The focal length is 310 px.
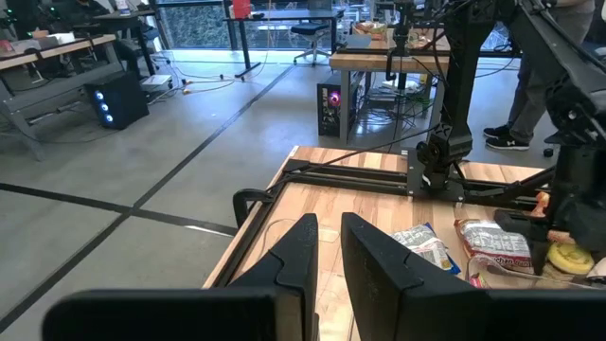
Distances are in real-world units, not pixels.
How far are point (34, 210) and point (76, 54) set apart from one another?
73.99 inches

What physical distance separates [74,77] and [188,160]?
1.598 metres

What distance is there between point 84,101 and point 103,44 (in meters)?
0.715

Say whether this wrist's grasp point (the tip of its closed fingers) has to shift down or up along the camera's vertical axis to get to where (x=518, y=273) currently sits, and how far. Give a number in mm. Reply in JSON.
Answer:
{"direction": "down", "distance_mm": 155}

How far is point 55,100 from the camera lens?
3066mm

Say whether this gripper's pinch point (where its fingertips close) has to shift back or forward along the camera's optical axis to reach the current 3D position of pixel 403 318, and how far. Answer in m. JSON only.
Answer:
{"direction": "back", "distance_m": 0.052}

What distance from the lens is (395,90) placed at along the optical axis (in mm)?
3086

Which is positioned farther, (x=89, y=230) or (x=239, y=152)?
(x=239, y=152)

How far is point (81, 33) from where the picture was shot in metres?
3.249

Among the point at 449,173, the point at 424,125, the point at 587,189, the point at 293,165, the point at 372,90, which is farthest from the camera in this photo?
the point at 372,90

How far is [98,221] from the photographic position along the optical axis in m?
2.045

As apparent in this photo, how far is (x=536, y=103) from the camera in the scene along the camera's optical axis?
2.110 metres

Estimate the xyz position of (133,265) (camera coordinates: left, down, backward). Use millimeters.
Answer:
(958, 517, -1706)

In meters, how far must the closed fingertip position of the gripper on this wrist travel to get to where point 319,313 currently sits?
0.444

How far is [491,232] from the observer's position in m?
0.558

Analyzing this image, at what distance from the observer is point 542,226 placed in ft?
1.453

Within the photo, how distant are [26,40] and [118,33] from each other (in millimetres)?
1169

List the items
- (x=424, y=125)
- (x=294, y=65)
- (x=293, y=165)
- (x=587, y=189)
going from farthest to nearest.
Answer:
(x=294, y=65)
(x=424, y=125)
(x=293, y=165)
(x=587, y=189)

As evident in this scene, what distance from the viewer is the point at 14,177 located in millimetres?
2573

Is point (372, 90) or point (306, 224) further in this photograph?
point (372, 90)

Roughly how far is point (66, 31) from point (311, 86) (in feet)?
9.080

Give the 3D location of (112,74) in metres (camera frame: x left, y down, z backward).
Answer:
(2.084, -1.071, -3.285)

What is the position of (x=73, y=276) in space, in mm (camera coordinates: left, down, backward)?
(1268, 563, -1661)

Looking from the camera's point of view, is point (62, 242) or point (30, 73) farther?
point (30, 73)

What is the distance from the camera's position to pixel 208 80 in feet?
14.854

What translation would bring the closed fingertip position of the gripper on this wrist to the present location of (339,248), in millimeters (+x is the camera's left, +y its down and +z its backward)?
(-59, 131, -504)

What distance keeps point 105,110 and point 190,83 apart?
1481mm
